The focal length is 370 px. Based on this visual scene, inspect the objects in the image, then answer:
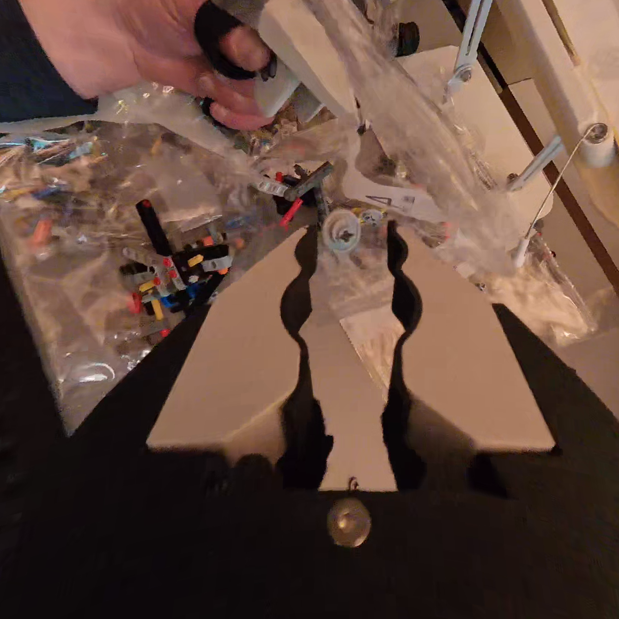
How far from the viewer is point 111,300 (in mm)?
301

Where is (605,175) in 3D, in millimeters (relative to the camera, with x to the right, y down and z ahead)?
(177, -80, 194)

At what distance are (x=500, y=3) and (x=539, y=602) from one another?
0.311 metres

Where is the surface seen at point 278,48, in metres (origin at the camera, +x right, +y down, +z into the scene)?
(-0.013, -0.117, 0.155)

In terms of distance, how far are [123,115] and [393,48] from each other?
0.267 m

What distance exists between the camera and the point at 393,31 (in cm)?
34.1

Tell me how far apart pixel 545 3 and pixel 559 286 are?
24.3 cm

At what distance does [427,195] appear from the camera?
0.547 ft

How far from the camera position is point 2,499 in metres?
0.265

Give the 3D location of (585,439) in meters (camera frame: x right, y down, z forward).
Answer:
(0.047, 0.022, 0.062)

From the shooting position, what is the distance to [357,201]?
0.828 feet

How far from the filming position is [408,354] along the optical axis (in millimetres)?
80

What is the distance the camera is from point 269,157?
0.290 m

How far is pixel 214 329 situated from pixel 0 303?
26.5 centimetres

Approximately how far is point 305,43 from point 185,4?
89 mm

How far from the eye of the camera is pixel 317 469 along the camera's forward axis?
1.010 feet

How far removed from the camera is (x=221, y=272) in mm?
275

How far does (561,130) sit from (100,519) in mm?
279
